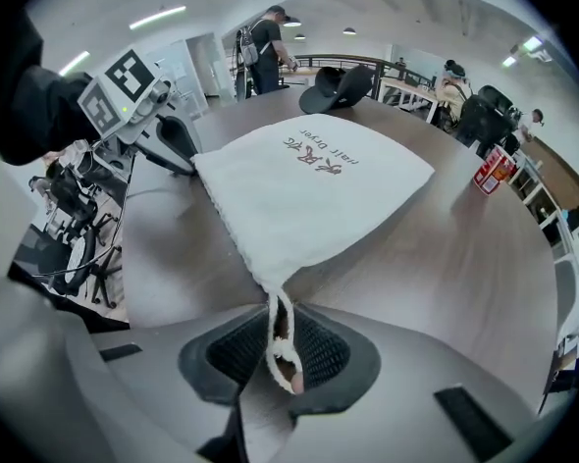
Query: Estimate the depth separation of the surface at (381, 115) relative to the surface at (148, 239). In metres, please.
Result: 0.154
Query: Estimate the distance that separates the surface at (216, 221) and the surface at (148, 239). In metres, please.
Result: 0.106
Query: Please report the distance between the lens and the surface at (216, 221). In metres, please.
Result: 0.156
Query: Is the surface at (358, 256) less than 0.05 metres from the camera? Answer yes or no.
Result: No
